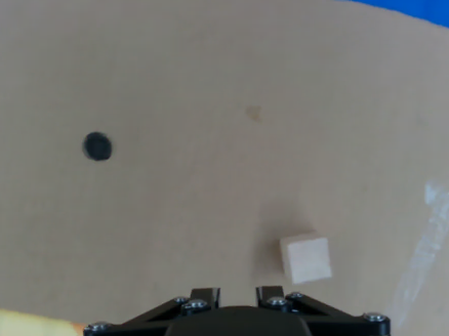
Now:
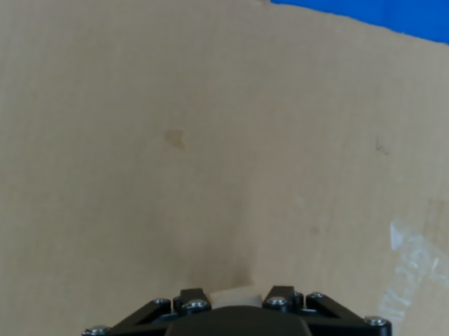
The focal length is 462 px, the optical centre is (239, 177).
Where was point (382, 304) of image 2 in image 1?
[418, 248]
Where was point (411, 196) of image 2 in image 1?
[441, 161]
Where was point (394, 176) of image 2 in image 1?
[428, 145]
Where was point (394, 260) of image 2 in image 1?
[426, 213]
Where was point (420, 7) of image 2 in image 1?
out of view
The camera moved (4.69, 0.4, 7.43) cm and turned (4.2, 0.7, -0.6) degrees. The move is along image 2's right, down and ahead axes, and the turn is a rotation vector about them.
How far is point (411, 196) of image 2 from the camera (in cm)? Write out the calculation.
Same point in image 1: (441, 161)
Lens distortion: small
With the camera's turn undone = (441, 161) rotated by (-4.2, -0.7, 0.6) degrees = (434, 197)
Disparity in x = 434 - 411 = 23 px
Pixels from centre = 434 - 239 = 195 px
Depth = (focal length · move right - pixels from centre · move ahead) / disparity = (462 · 4.69 - 195 · 7.43) / 23 = (2166.78 - 1448.85) / 23 = 717.93 / 23 = 31.2 cm
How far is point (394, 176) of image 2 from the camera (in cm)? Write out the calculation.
Same point in image 1: (428, 145)
Lens distortion: small
With the camera's turn undone = (428, 145) rotated by (-4.2, -0.7, 0.6) degrees = (421, 181)
Disparity in x = 421 - 394 = 27 px
Pixels from centre = 421 - 239 = 182 px
Depth = (focal length · move right - pixels from centre · move ahead) / disparity = (462 · 4.69 - 182 · 7.43) / 27 = (2166.78 - 1352.26) / 27 = 814.52 / 27 = 30.2 cm
